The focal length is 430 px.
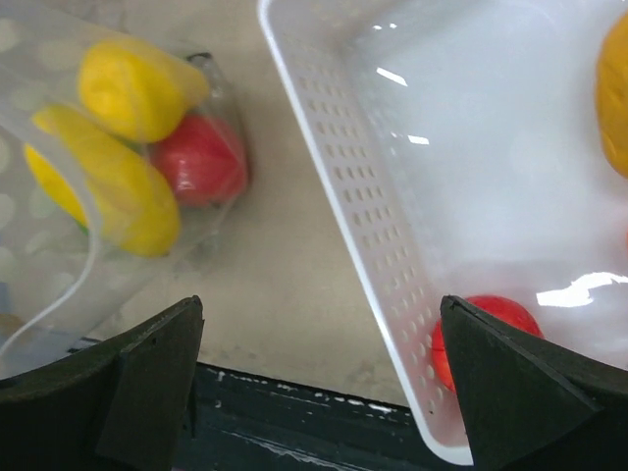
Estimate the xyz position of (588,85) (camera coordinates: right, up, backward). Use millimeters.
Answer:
(160, 87, -243)

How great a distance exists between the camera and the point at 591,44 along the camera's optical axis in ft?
0.786

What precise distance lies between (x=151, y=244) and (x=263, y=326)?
13.8 centimetres

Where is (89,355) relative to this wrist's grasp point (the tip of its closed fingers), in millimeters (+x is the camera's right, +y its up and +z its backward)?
(-53, 1, 52)

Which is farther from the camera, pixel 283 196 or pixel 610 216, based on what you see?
pixel 283 196

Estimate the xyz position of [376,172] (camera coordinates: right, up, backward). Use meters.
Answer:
(0.044, 0.044, -0.300)

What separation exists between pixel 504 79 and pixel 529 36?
0.090 ft

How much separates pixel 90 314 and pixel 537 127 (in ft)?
0.946

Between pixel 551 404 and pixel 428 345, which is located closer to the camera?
pixel 551 404

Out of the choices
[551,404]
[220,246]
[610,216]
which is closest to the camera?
[551,404]

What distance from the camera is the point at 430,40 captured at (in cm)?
28.4

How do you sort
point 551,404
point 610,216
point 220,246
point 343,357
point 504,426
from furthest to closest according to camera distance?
point 220,246, point 343,357, point 610,216, point 504,426, point 551,404

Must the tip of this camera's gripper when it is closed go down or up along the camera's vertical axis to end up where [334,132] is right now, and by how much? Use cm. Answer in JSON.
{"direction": "up", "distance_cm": 9.2}

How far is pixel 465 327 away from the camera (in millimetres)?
125

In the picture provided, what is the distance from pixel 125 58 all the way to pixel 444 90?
20.7cm

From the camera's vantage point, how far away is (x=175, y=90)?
0.280 meters

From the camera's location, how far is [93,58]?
0.275 m

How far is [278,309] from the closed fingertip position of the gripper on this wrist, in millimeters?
238

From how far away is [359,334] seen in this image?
1.124 ft

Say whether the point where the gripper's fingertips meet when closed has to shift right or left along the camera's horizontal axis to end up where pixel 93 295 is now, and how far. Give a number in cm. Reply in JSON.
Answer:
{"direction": "left", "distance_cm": 12.2}

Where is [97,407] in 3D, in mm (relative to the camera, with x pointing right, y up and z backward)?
(-42, -33, -82)

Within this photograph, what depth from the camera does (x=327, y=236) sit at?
346 millimetres

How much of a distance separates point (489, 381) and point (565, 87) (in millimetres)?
217

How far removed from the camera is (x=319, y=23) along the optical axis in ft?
0.950

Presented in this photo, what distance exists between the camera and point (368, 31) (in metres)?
0.306

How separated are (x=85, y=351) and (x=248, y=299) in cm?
29.7

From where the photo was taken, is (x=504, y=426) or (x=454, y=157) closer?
(x=504, y=426)
